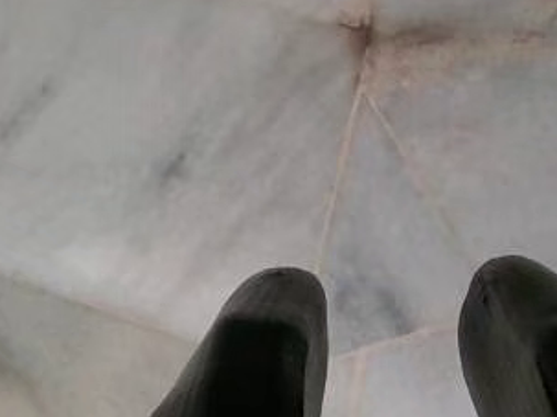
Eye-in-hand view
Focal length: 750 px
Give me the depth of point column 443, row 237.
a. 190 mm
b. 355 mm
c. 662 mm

c

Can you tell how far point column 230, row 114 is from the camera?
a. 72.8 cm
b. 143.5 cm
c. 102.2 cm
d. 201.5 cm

a

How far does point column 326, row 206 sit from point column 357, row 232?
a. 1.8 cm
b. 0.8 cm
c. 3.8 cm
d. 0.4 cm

c

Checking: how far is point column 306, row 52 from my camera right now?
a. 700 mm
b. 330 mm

a

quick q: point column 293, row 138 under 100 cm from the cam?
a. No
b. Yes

b

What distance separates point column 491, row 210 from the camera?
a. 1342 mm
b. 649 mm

b

